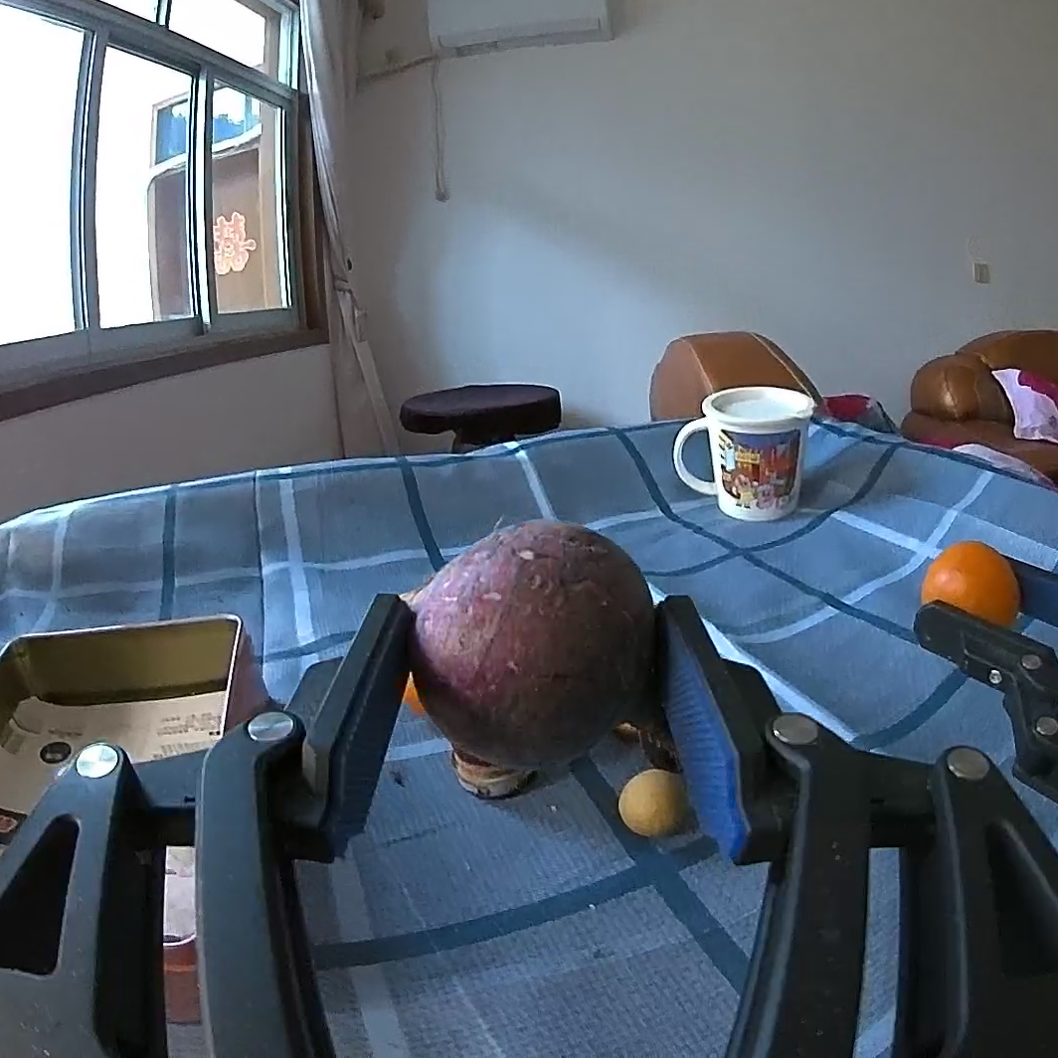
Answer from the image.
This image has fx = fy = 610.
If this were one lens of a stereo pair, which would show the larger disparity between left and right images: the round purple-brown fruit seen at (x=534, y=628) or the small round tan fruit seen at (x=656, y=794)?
the round purple-brown fruit
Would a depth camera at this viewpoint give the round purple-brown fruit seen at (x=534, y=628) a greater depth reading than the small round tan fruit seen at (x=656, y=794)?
no
